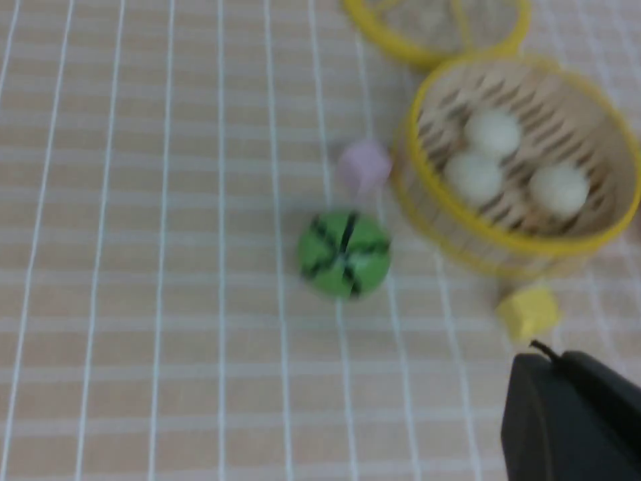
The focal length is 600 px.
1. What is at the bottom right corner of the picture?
It is a dark gripper, partly in view.
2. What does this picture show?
It shows a blurry overhead view of a yellow-rimmed basket with whitish rounded objects in it and a few small colorful items on a grid-lined surface, with a dark gripper at the corner.
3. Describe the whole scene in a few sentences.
A surface with a grid of pale lines, like small tiles, is seen from above, with a round yellow-rimmed basket holding three whitish rounded objects at the upper right. Near the basket are a round green object with dark markings, a small purple piece and a small yellow block, and part of another yellow round item shows at the top edge. A dark gripper reaches in from the lower right corner, and the view is slightly blurry.
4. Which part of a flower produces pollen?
The anther, at the tip of the stamen, produces pollen.
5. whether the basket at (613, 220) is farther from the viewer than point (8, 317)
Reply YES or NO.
YES
